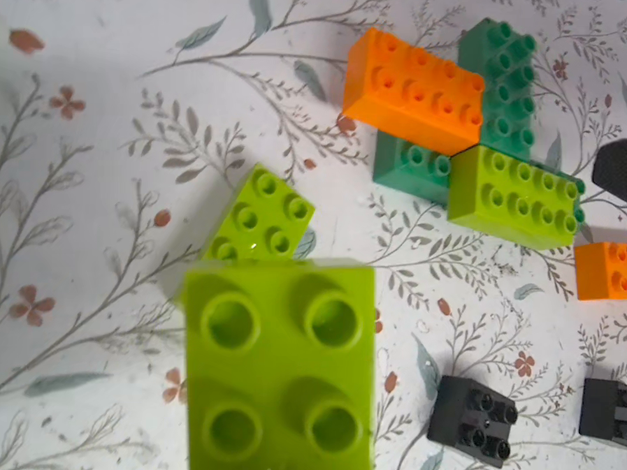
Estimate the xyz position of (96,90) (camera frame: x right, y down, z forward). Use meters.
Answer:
(-0.087, -0.053, 0.185)

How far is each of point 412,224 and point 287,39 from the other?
4.12 inches

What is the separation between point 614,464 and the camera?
11.39 inches

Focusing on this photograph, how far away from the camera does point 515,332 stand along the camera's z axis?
10.47 inches

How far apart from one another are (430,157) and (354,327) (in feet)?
0.573

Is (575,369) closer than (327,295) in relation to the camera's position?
No

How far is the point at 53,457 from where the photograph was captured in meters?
0.157

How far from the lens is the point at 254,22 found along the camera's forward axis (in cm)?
22.2

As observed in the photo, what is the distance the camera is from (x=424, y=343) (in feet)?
0.774

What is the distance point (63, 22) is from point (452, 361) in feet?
0.744

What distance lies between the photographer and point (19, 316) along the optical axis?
16.0cm

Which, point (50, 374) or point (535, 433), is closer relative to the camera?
point (50, 374)

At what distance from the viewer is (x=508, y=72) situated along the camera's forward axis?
0.239 m

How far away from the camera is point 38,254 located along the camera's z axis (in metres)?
0.166

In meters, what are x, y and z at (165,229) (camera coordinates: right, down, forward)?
(-0.061, -0.002, 0.187)

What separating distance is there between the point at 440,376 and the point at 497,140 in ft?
0.367

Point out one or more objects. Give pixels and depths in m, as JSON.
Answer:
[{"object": "lime green brick", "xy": [279, 413], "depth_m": 0.075}]
